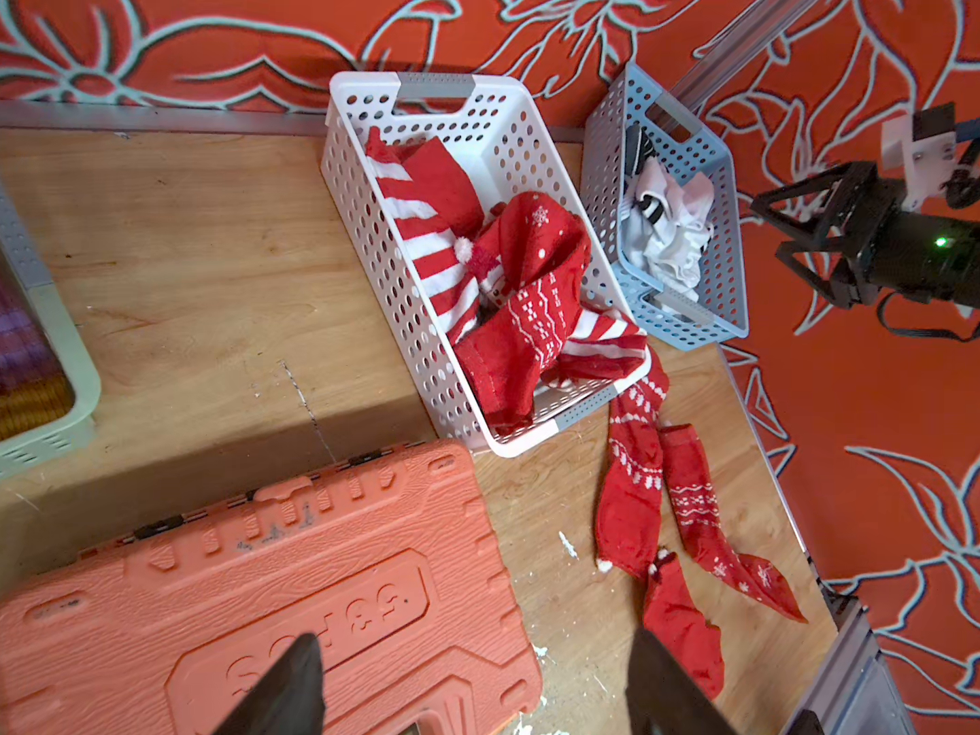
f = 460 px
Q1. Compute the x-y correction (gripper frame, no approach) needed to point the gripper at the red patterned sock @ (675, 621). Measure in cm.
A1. 20.5 cm right; 31.1 cm down.

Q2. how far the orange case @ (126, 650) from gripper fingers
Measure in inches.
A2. 8.6 in.

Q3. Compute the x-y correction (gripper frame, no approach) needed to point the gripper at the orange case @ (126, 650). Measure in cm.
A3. 16.7 cm left; 11.4 cm down.

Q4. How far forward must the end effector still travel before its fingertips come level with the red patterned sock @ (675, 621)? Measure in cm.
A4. 25.2 cm.

